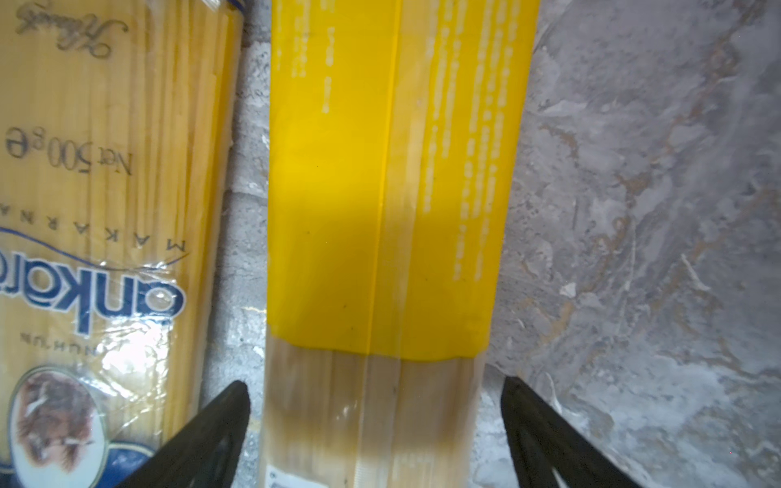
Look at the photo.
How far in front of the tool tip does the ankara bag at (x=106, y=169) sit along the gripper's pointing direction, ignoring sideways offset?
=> 3.2cm or so.
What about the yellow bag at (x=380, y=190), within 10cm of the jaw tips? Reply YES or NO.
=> YES
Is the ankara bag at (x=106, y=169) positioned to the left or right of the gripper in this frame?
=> The answer is left.
